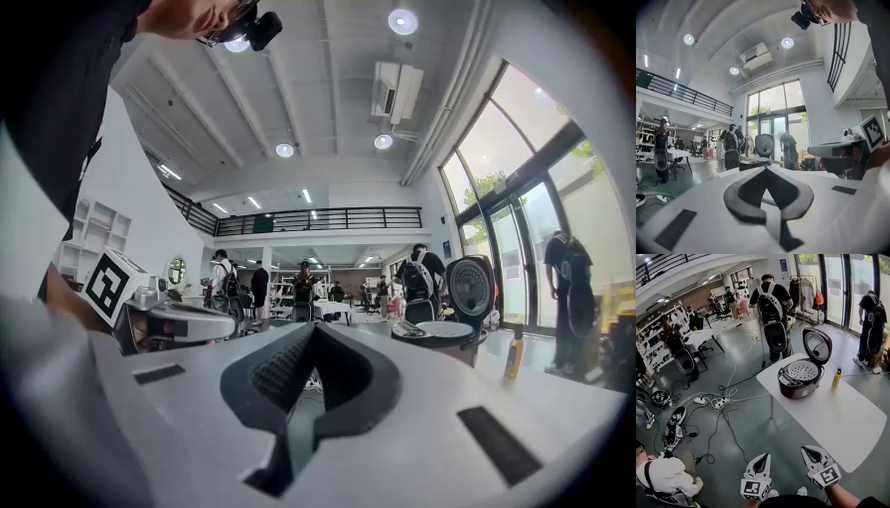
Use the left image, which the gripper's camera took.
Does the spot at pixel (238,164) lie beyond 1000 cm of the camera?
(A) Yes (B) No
(B) No
